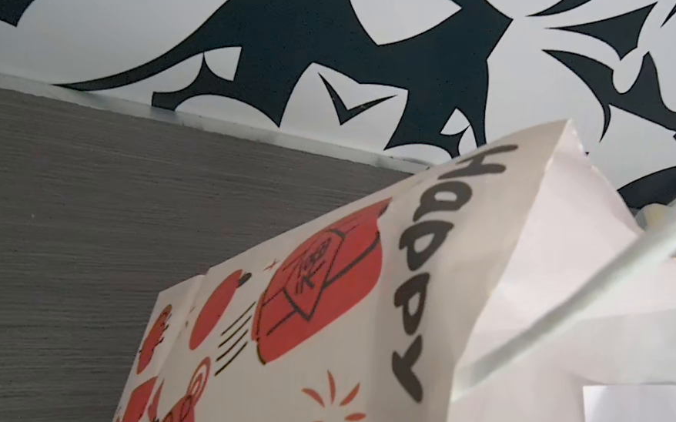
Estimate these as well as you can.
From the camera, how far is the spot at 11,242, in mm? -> about 392 millimeters
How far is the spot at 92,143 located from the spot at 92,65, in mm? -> about 73 millimeters
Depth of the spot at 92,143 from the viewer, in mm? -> about 458 millimeters
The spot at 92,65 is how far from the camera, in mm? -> about 491 millimeters
